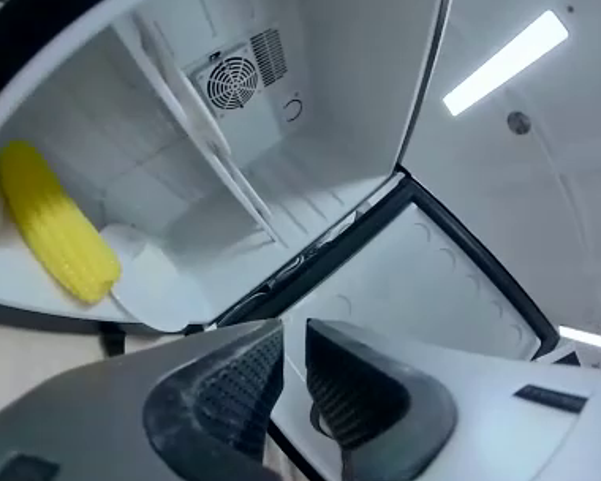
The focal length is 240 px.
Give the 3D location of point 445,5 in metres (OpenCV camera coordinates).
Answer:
(0.136, -0.204, 0.133)

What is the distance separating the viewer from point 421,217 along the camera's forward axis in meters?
0.38

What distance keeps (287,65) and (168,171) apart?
25.8 cm

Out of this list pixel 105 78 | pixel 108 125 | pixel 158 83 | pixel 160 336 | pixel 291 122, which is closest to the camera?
pixel 158 83

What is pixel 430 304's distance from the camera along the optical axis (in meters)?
0.35

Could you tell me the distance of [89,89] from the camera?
0.584ft

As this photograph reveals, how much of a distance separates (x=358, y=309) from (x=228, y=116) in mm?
356

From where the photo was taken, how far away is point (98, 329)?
195 millimetres

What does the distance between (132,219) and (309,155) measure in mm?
329

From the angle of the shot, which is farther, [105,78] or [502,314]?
[502,314]

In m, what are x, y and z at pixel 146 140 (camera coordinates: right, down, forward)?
(-0.216, -0.134, 0.275)

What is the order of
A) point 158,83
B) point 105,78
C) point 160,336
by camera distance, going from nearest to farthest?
point 158,83 < point 105,78 < point 160,336

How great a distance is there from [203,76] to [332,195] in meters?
0.27

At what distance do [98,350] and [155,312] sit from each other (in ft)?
0.25

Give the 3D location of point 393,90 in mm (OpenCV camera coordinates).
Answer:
(118, -182, 250)

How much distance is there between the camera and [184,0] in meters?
0.16

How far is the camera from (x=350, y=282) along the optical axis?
36.7 centimetres

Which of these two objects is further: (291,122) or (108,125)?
(291,122)

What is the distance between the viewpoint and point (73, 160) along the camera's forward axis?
0.712 feet

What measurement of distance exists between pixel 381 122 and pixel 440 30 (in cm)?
15.6

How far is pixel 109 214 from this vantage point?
27.9 cm

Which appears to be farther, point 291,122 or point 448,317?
point 291,122

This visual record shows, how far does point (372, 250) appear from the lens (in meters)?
0.37
